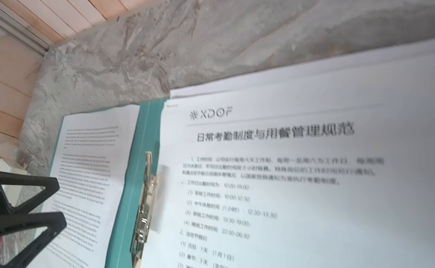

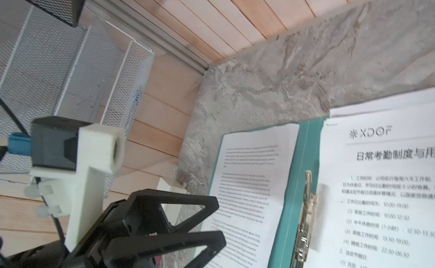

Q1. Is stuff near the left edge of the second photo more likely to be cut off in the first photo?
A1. yes

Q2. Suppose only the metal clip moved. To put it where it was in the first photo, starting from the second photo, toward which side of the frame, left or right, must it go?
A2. left

